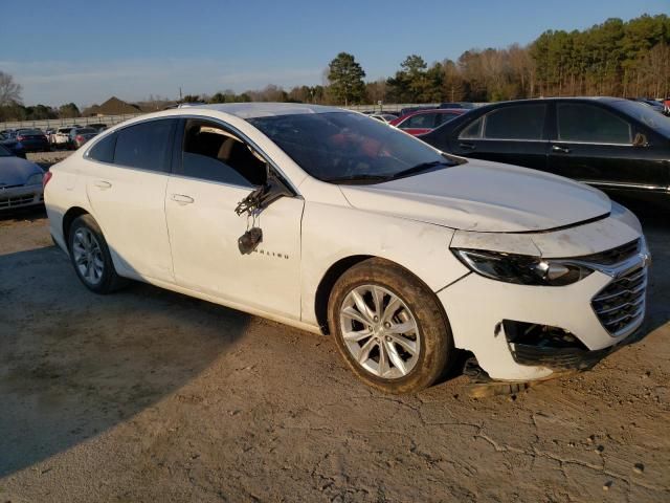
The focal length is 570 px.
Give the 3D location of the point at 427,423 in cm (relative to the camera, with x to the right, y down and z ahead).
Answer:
(47, 87, 289)

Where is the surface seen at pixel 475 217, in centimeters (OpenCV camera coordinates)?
(71, -17, 289)

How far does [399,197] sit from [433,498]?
1.52 meters

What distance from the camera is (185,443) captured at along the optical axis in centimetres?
286

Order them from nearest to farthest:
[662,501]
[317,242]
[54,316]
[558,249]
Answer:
1. [662,501]
2. [558,249]
3. [317,242]
4. [54,316]

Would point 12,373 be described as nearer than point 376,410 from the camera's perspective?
No

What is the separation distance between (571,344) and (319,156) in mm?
1858

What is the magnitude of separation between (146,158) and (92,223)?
0.87 meters

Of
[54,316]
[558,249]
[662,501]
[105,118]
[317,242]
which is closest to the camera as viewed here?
[662,501]

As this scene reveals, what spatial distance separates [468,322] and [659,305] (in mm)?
2157

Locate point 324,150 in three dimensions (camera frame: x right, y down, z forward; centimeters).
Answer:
(-7, -66, 376)

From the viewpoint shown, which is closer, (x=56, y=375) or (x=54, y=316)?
(x=56, y=375)

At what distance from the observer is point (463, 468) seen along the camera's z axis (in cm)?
254

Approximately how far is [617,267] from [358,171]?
5.24 feet

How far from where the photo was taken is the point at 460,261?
2775mm

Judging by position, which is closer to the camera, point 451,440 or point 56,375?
point 451,440

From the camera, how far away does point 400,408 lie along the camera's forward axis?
3.04 metres

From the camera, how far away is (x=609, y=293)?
280 cm

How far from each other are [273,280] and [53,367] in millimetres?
1621

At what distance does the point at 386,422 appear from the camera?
2914mm

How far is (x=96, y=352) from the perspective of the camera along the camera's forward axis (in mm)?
3988

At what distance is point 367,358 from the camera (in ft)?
10.6

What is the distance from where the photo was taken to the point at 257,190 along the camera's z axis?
11.5ft
